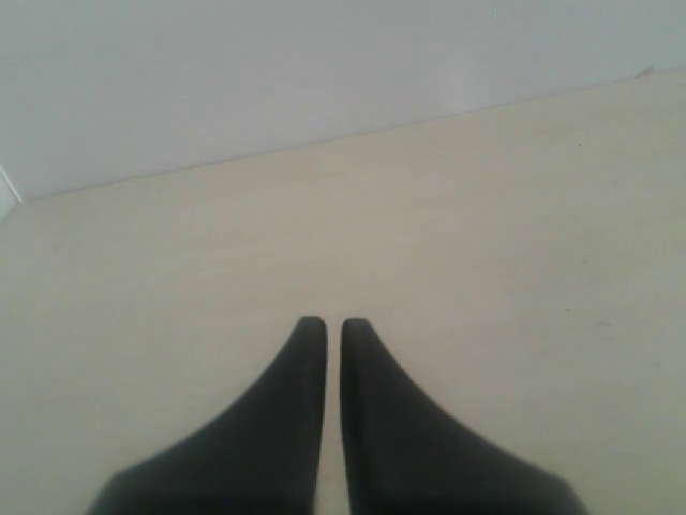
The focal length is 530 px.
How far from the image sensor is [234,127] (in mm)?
553

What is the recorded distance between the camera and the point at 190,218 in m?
0.508

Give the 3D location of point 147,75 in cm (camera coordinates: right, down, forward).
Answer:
(-18.8, -15.3, 51.6)

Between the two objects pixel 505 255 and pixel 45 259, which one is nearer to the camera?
pixel 505 255

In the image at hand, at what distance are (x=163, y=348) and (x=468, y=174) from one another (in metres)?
0.292

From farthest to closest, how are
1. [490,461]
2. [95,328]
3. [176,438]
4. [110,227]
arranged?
[110,227] > [95,328] > [176,438] > [490,461]

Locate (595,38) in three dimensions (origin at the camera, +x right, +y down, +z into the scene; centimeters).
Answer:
(24.7, -18.9, 51.7)

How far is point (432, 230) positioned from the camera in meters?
0.416

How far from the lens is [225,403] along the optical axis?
32.0cm

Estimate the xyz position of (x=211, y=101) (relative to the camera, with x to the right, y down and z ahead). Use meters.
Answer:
(-0.130, -0.133, 0.534)

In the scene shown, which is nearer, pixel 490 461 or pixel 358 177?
pixel 490 461

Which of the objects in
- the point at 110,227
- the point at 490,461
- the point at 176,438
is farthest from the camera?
the point at 110,227

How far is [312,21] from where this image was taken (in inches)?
19.35

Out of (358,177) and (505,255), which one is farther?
(358,177)

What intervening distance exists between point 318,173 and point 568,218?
0.788 ft

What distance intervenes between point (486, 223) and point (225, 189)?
0.885 ft

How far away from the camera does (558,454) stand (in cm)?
25.6

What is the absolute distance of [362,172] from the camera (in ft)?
1.689

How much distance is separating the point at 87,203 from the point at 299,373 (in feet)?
1.845

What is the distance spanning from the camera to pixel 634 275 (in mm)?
339

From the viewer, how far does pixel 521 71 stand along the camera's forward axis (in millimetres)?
533

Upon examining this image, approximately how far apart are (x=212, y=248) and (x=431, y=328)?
0.214 m

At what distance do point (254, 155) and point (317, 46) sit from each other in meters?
0.138
